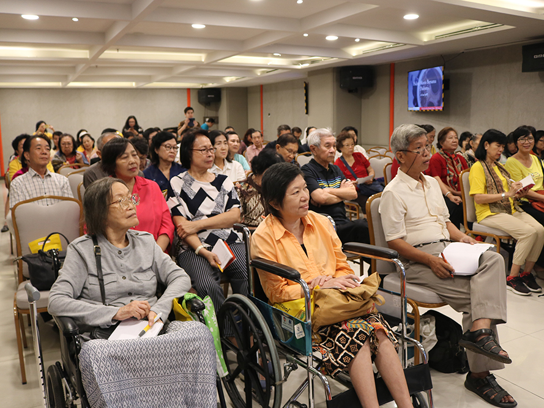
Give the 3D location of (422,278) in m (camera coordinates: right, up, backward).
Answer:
(0.83, -0.41, -2.56)

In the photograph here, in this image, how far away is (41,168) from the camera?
3.91m

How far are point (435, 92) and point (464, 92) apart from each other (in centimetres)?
54

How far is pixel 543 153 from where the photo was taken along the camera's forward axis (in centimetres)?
492

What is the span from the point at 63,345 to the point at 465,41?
291 inches

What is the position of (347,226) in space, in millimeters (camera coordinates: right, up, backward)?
(546, -164, -3361)

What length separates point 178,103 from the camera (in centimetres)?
1649

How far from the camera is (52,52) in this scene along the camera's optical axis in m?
8.61

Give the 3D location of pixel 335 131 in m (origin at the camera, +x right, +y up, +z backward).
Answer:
(1.51, 1.74, -11.09)

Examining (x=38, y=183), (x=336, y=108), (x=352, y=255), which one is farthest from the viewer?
(x=336, y=108)

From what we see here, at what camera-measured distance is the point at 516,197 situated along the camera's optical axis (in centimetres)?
392

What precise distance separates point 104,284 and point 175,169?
181 centimetres

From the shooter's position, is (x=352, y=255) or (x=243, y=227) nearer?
(x=243, y=227)

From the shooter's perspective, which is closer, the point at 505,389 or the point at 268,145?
the point at 505,389

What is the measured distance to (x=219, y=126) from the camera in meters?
17.1

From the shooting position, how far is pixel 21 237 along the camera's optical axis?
9.65 feet

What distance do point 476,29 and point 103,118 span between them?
12.3 metres

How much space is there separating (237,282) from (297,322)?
2.91 feet

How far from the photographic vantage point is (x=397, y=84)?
10.4 m

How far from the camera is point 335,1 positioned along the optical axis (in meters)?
5.65

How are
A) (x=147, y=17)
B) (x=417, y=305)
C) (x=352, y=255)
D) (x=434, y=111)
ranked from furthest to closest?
(x=434, y=111) → (x=147, y=17) → (x=352, y=255) → (x=417, y=305)

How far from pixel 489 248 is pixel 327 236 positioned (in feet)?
3.15

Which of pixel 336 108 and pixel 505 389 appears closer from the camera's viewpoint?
pixel 505 389
